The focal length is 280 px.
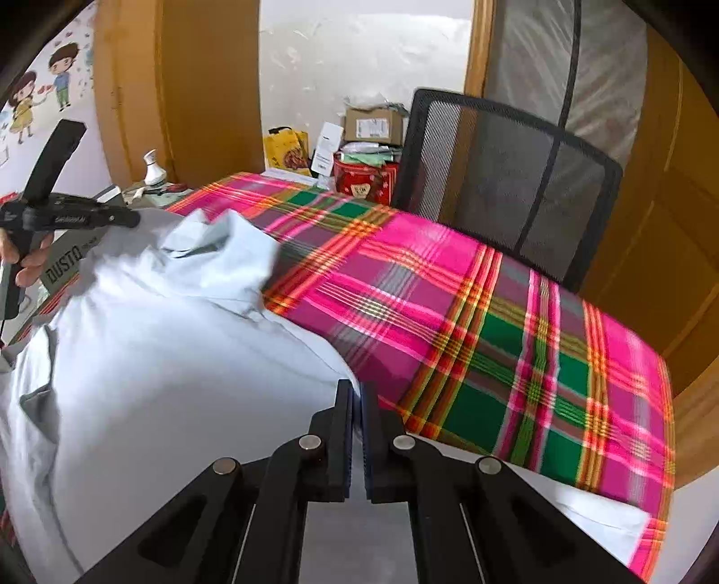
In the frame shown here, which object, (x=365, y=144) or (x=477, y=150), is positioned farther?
(x=365, y=144)

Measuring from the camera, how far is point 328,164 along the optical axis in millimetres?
978

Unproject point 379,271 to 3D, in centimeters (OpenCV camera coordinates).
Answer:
(1.8, -3.8, 23.5)

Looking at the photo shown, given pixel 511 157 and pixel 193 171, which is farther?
pixel 193 171

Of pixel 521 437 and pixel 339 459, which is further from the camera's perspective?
pixel 521 437

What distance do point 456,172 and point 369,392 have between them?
49.2cm

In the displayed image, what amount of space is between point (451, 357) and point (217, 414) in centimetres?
15.5

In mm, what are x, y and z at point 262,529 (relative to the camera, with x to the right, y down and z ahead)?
(-21, 46, 44)

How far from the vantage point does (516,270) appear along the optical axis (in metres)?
0.26

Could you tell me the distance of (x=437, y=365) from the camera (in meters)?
0.18

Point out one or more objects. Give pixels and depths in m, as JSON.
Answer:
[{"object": "plaid cloth", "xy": [494, 341], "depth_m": 0.192}]

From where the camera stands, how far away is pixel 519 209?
1.426ft

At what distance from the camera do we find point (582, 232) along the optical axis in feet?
1.22

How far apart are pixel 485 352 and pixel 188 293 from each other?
23.6 centimetres

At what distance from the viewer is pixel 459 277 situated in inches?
9.33

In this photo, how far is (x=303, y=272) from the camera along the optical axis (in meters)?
0.23

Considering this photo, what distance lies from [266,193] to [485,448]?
0.39m

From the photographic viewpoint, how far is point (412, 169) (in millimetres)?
476
